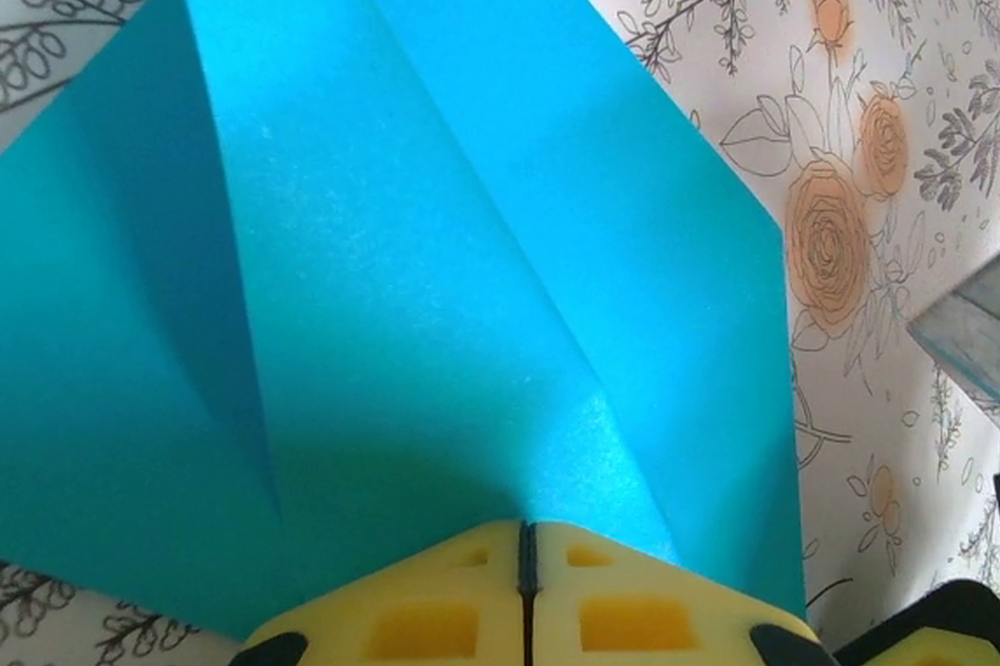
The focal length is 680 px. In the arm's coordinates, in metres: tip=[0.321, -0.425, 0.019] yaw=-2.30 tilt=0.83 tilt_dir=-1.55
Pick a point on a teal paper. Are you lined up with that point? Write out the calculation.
Teal paper: pixel (437, 270)
Where the gripper would land if it went straight down: (513, 549)
Offset right in the picture ≈ -0.016 m
Offset up in the picture ≈ 0.038 m
Picture right, in the arm's axes = (cos(yaw), sin(yaw)) = (cos(-2.30), sin(-2.30)) = (-0.666, -0.746)
Picture up, in the arm's axes = (-sin(yaw), cos(yaw)) = (0.746, -0.666)
Move = offset right * picture right + offset up * picture up = -0.016 * (-0.666, -0.746) + 0.038 * (0.746, -0.666) = (0.039, -0.013) m
Goal = tip + move = (0.321, -0.425) + (0.039, -0.013) = (0.360, -0.438) m
Length of the move = sqrt(0.039^2 + (-0.013)^2) = 0.041 m
Lined up (within 0.02 m)? 0.041 >= 0.02, so no
